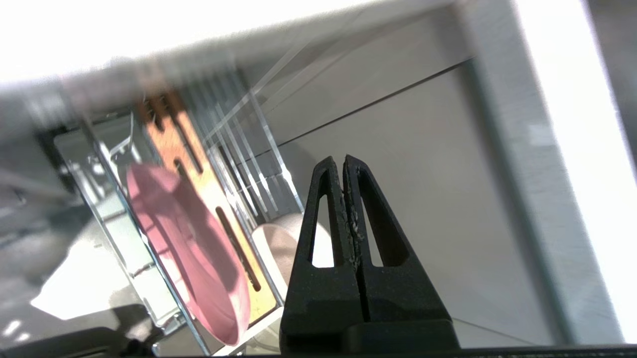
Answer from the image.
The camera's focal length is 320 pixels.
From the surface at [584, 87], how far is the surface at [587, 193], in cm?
8 cm or so.
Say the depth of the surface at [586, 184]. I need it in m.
About 0.25 m from the camera.
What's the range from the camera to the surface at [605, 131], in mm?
About 255 mm from the camera.
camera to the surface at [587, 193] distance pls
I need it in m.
About 0.25 m.
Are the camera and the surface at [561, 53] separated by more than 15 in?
no
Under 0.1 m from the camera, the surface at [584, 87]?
no
